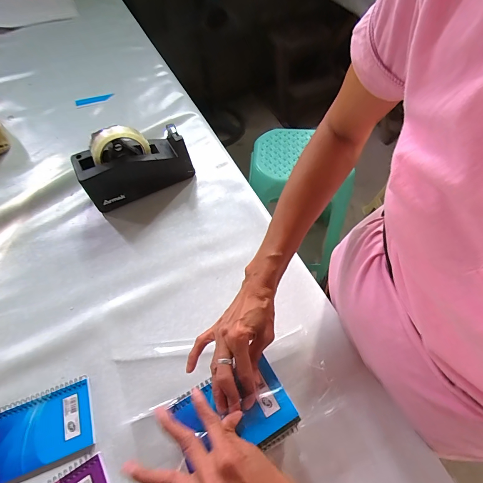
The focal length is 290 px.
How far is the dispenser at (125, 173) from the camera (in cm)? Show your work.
Edges: (77, 181), (182, 137)
Physical size ≈ 21.6 cm
Apparent size = √((182 − 77)² + (181 − 137)²) = 114 px
Depth = focal length × physical size / apparent size = 290 × 21.6 / 114 = 54.9 cm
